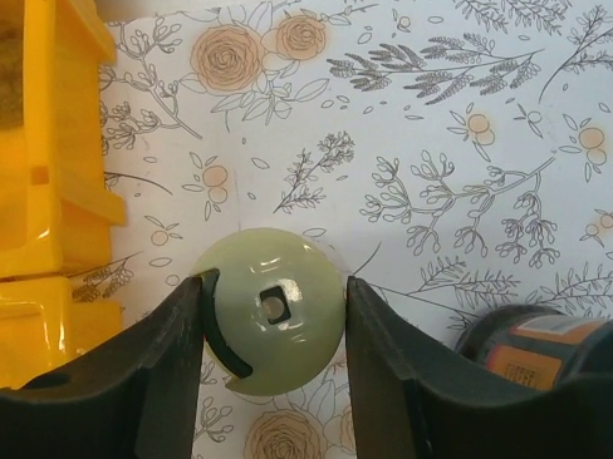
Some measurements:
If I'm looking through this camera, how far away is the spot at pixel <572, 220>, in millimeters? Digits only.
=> 252
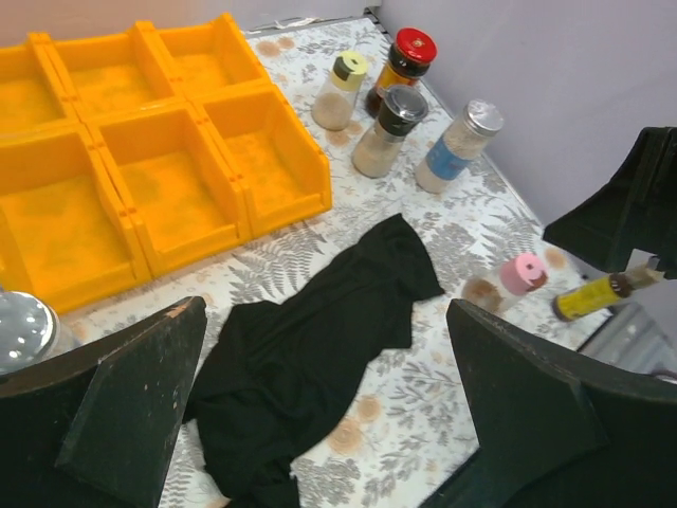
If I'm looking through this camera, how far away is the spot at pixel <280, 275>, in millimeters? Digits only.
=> 523
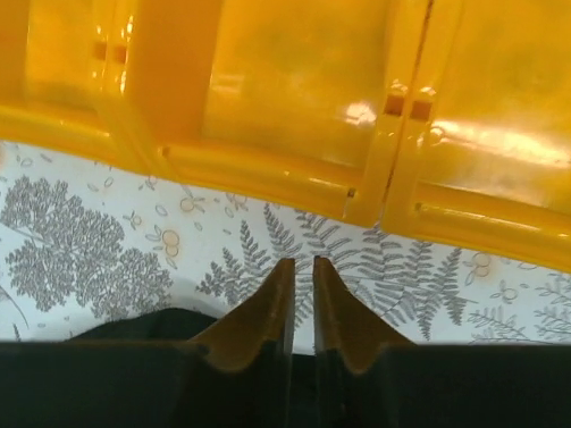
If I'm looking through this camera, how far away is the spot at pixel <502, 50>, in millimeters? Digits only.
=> 215
